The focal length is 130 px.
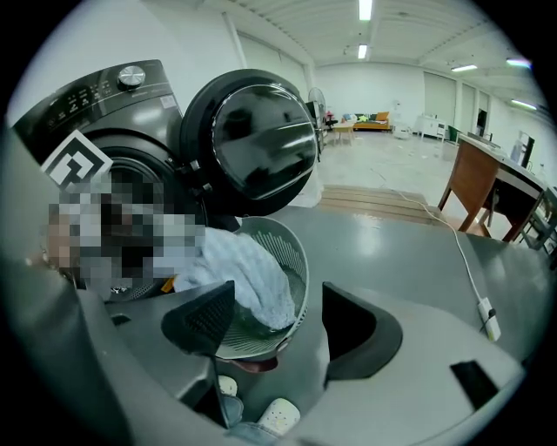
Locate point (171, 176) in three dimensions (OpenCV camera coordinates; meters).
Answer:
(-0.279, -0.115, 0.277)

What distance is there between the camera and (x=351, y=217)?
676 millimetres

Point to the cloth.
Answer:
(247, 273)

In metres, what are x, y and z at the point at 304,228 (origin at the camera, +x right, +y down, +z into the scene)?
(0.137, 0.044, 0.699)

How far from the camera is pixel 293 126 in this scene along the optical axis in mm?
347

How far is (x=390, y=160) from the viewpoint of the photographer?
173.2 centimetres

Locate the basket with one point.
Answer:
(296, 253)

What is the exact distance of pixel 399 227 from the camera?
52.8cm

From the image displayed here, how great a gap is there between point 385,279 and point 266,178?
0.55 meters

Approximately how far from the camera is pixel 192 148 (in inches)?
9.91

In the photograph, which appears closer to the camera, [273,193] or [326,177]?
[273,193]

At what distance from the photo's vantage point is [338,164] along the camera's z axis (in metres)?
1.98

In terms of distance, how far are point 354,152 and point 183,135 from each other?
9.610ft

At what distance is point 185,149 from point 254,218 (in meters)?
0.26

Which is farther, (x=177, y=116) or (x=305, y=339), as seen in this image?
(x=305, y=339)

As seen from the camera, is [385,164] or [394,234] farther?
[385,164]

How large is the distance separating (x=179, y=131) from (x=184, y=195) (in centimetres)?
17.6

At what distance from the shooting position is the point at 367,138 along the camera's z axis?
3032 millimetres

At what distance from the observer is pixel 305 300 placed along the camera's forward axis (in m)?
0.19
